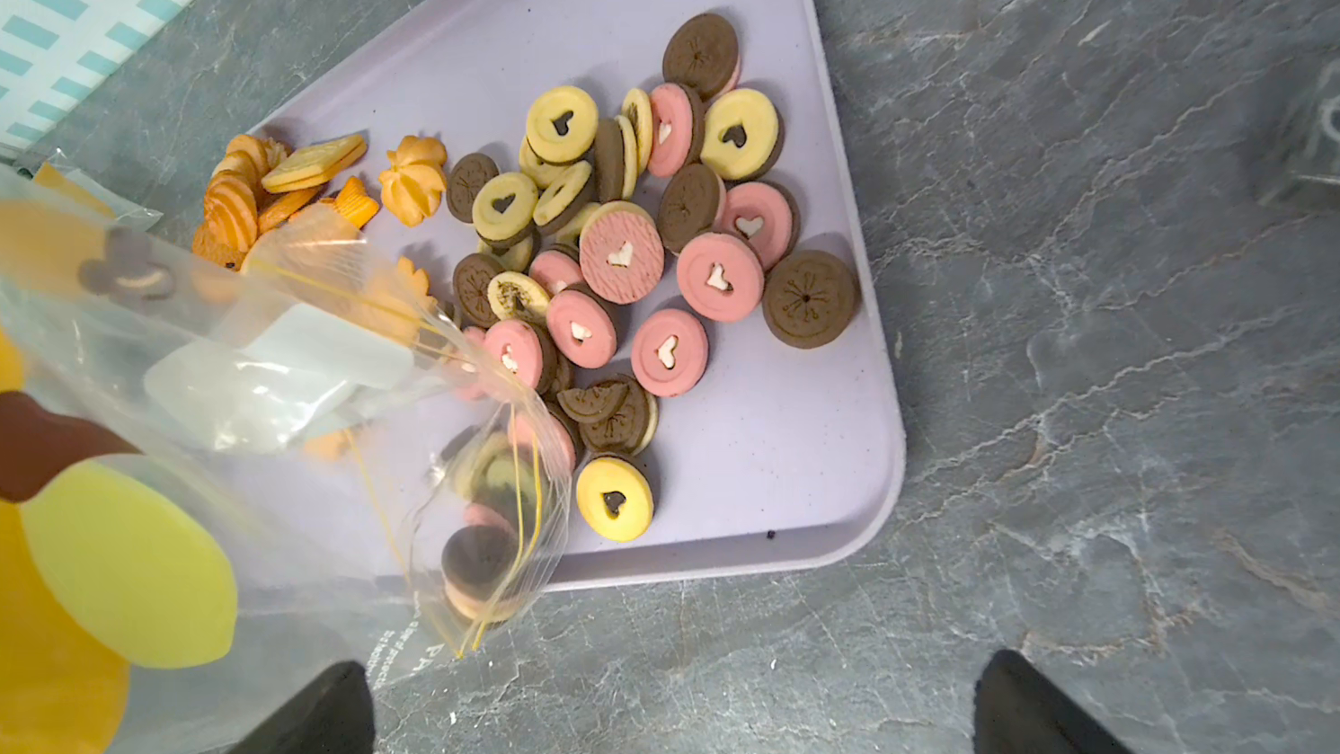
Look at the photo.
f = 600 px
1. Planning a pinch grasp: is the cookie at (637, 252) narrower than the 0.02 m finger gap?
No
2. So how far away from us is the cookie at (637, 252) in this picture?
0.224 m or so.
